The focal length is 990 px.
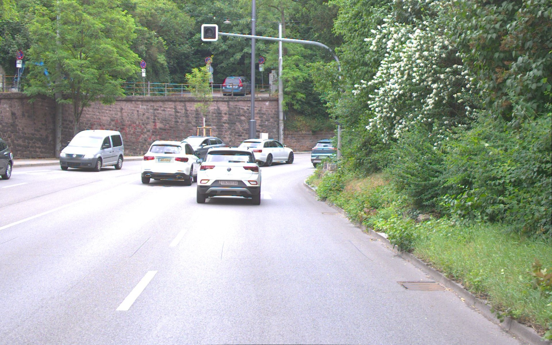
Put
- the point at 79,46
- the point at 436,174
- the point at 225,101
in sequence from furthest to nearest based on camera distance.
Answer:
the point at 225,101 → the point at 79,46 → the point at 436,174

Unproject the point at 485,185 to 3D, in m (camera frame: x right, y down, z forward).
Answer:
(2.94, 0.23, 13.73)

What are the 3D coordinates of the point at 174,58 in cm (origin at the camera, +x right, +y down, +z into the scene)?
(-779, -860, 7726)

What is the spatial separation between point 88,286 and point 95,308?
1498mm

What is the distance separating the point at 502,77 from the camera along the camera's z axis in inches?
592

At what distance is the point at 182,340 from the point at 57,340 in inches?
40.5

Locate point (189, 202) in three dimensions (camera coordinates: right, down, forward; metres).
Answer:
(-2.32, 0.91, 27.07)

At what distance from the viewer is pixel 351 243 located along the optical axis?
16.9m

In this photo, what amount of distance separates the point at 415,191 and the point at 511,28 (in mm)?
4531

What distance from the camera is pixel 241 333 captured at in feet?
27.9

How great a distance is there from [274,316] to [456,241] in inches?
205

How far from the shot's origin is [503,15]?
1481 centimetres

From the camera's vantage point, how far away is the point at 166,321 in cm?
898

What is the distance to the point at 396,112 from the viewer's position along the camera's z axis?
834 inches

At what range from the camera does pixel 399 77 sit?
2136cm

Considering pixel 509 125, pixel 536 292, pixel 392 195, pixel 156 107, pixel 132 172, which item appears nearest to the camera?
pixel 536 292

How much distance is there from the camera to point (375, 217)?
19.1 meters

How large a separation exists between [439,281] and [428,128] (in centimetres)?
734

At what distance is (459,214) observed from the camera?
55.7ft

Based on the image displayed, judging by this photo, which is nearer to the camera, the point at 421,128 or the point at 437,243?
the point at 437,243

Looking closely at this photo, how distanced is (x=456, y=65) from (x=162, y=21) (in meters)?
58.4

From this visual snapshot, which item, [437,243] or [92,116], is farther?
[92,116]

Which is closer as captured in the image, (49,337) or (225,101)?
(49,337)
